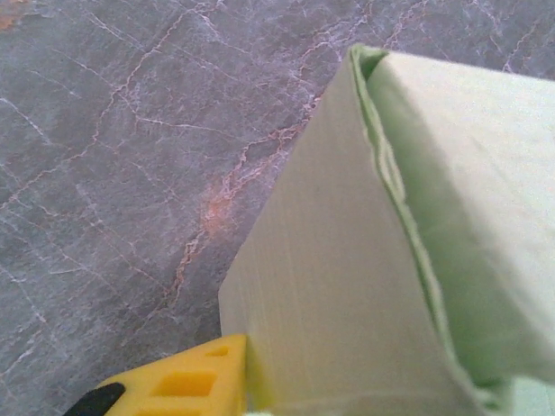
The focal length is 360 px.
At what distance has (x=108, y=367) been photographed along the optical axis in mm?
108

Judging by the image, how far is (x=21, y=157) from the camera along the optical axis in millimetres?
113

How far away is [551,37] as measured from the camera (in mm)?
233

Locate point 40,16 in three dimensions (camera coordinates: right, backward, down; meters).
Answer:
(-0.086, -0.126, -0.069)

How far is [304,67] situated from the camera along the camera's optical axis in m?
0.16

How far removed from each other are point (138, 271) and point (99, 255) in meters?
0.01

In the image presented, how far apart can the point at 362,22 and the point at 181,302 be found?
15.8 centimetres

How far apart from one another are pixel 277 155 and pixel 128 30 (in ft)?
0.25

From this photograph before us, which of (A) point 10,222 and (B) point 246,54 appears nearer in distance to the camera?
(A) point 10,222

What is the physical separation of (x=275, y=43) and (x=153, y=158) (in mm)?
77

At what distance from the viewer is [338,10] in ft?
0.57

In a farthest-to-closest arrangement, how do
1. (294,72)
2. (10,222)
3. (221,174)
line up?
1. (294,72)
2. (221,174)
3. (10,222)

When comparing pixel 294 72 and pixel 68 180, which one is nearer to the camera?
pixel 68 180

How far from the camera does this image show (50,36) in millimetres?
126

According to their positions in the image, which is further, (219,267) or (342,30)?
(342,30)

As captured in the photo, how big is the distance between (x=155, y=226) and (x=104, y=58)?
0.218 feet

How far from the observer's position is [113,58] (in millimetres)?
131

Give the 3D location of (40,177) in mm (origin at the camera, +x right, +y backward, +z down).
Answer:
(-78, -114, -10)

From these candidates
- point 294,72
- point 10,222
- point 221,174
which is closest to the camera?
point 10,222

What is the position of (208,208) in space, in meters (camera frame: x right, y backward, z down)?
(-0.025, -0.130, 0.000)

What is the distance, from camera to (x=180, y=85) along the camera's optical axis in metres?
0.14

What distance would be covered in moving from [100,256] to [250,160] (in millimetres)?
64

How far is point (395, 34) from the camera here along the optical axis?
7.28 inches
